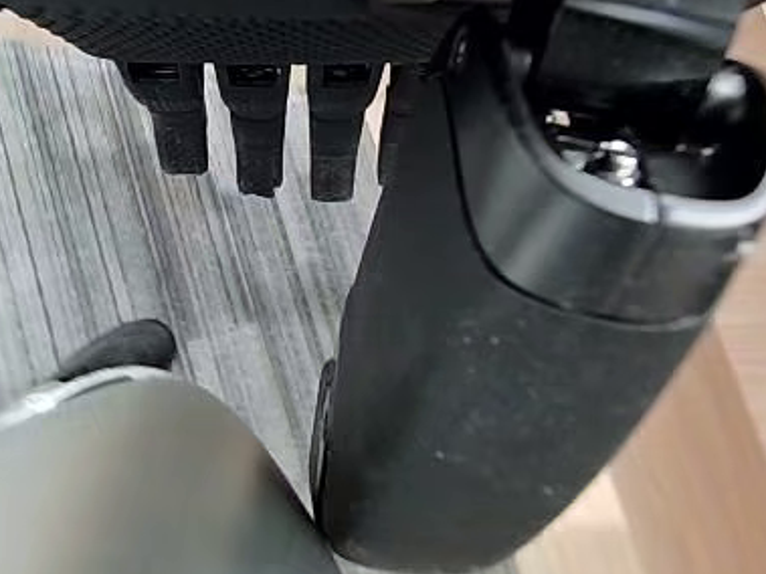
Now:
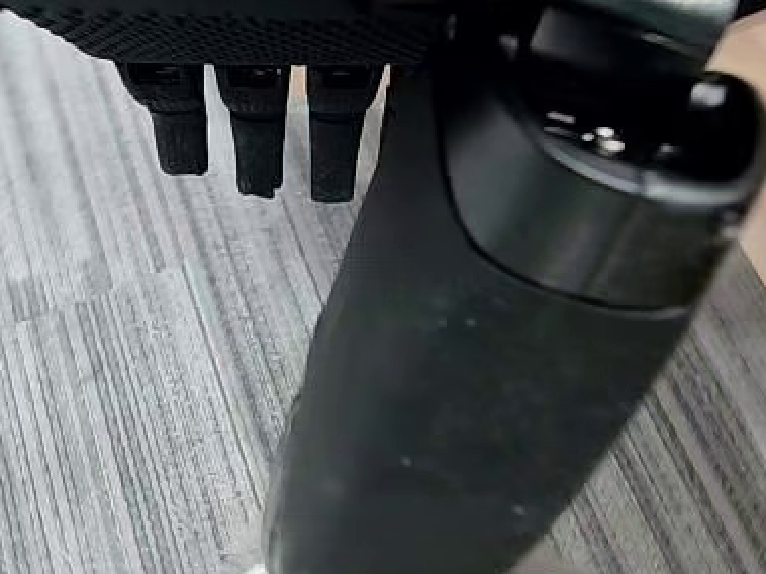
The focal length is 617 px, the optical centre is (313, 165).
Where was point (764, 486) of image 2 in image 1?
hidden
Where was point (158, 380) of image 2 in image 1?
out of view
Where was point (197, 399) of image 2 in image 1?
out of view
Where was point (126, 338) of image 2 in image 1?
out of view
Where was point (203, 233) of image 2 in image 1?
out of view
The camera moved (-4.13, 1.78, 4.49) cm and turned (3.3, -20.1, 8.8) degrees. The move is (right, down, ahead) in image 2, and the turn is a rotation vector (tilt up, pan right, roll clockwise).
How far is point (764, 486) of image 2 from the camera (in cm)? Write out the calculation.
Same point in image 1: hidden, so can't triangulate
Estimated depth ≈ 52.8 cm
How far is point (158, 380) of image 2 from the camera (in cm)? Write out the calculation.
Same point in image 1: out of view, so can't triangulate
Estimated depth ≈ 58.0 cm
